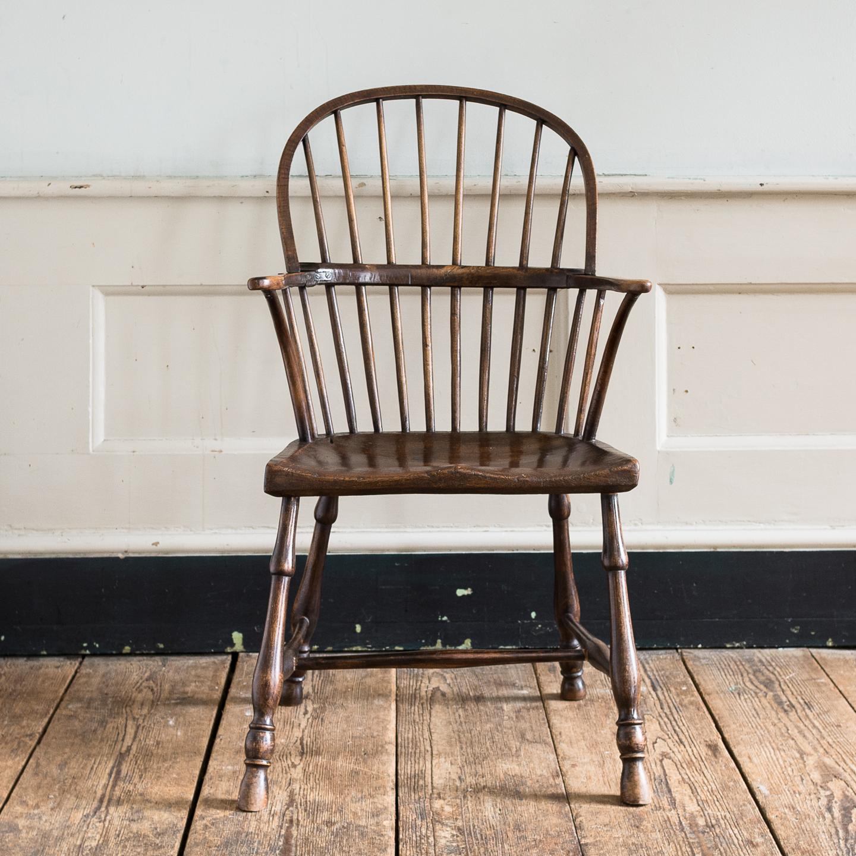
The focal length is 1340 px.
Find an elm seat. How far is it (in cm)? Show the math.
Position in the image: (449, 465)
Opposite edges: (267, 465), (637, 462)
Size in pixels = √((637 − 267)² + (465 − 462)²) = 370 px
Physical size ≈ 44.8 cm
Distance = focal length × physical size / size in pixels = 1340 × 44.8 / 370 = 162.2 cm
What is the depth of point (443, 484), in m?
1.602
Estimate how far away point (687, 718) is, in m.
1.865
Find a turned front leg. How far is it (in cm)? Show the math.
Position in the image: (624, 661)
Opposite edges: (609, 494), (637, 805)
Size in pixels = √((637 − 609)² + (805 − 494)²) = 312 px
Physical size ≈ 38.7 cm
Distance = focal length × physical size / size in pixels = 1340 × 38.7 / 312 = 166.2 cm
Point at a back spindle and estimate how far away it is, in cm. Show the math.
Position in the image: (457, 289)
Opposite edges: (455, 430), (462, 98)
Size in pixels = √((462 − 455)² + (430 − 98)²) = 332 px
Physical size ≈ 47.7 cm
Distance = focal length × physical size / size in pixels = 1340 × 47.7 / 332 = 192.5 cm
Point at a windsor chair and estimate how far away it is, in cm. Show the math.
Position in the image: (433, 445)
Opposite edges: (433, 85), (453, 666)
Size in pixels = √((453 − 433)² + (666 − 85)²) = 581 px
Physical size ≈ 76.9 cm
Distance = focal length × physical size / size in pixels = 1340 × 76.9 / 581 = 177.4 cm
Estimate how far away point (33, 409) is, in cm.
208.5
